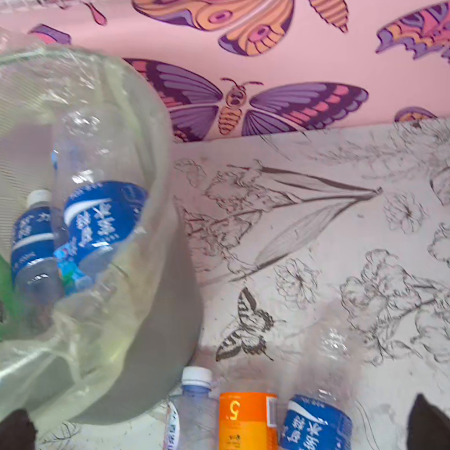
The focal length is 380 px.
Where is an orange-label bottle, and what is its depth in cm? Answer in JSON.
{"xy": [247, 411], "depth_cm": 36.2}
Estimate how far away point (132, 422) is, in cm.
42.9
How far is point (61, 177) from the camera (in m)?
0.296
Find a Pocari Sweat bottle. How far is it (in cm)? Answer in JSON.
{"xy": [316, 437], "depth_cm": 34.5}
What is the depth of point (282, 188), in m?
0.568
